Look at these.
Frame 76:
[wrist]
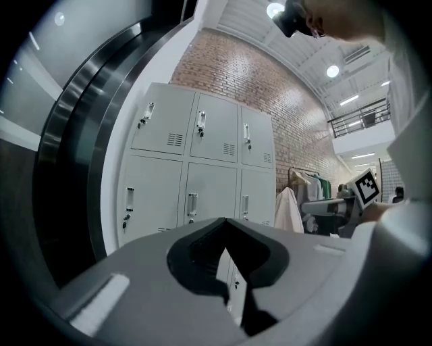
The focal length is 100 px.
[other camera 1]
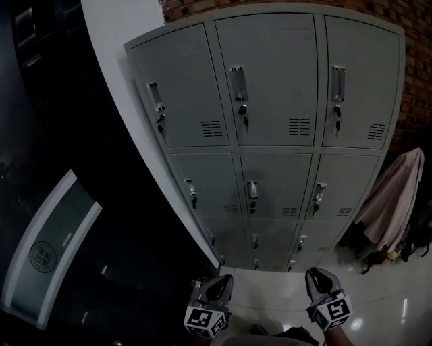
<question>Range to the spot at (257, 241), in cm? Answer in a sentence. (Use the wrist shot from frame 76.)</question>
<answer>The distance from the camera to the spot at (257, 241) comes out to 6.0 cm.</answer>
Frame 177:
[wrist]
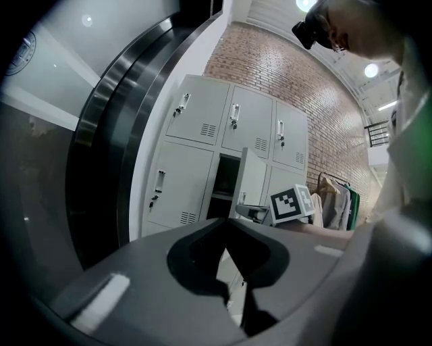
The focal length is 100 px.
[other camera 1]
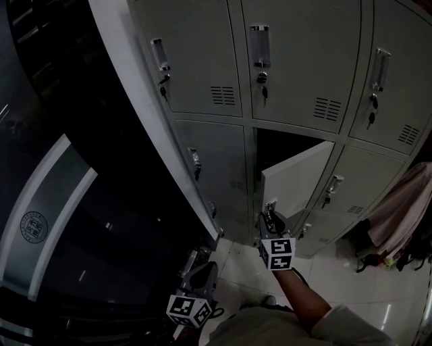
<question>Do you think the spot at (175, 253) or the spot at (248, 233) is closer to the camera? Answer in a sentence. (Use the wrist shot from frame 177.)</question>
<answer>Between the spot at (175, 253) and the spot at (248, 233), the lens is nearest to the spot at (175, 253).</answer>
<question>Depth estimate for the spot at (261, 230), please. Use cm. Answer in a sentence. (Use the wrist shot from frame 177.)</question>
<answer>The spot at (261, 230) appears at a camera distance of 7.3 cm.</answer>
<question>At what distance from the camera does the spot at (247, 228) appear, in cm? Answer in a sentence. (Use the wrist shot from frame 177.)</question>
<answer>From the lens, the spot at (247, 228) is about 8.0 cm away.</answer>
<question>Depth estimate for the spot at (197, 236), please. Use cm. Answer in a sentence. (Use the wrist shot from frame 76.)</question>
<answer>Looking through the camera, the spot at (197, 236) is about 6.7 cm away.</answer>
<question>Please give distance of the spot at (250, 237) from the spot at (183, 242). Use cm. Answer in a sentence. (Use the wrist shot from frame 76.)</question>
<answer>In the real scene, the spot at (250, 237) and the spot at (183, 242) are separated by 4.9 cm, point to point.</answer>
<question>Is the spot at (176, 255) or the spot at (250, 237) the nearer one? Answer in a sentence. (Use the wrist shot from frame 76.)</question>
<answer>Between the spot at (176, 255) and the spot at (250, 237), the one that comes first in depth is the spot at (176, 255).</answer>
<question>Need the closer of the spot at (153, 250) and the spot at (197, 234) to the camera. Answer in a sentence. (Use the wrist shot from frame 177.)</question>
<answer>In the comparison between the spot at (153, 250) and the spot at (197, 234), the closer to the camera is the spot at (153, 250).</answer>
